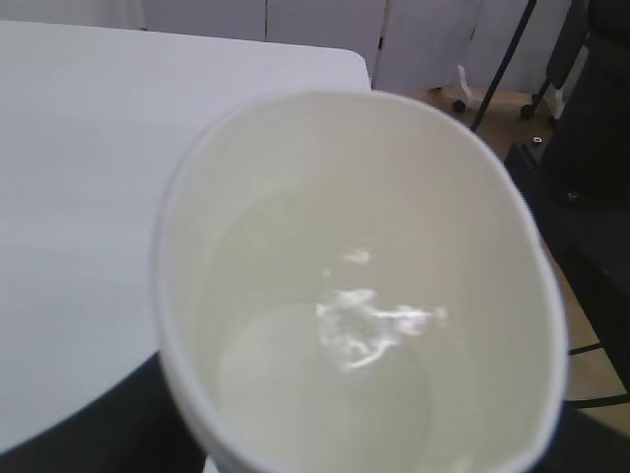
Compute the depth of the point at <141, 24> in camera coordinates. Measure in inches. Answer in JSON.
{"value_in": 60.3}
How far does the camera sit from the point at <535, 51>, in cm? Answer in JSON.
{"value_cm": 202.8}
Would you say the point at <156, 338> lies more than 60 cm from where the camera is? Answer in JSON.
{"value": false}
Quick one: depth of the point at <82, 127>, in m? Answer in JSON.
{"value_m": 0.413}
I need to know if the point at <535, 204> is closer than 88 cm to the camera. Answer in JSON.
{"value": true}
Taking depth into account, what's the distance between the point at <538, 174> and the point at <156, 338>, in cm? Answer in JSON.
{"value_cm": 30.3}
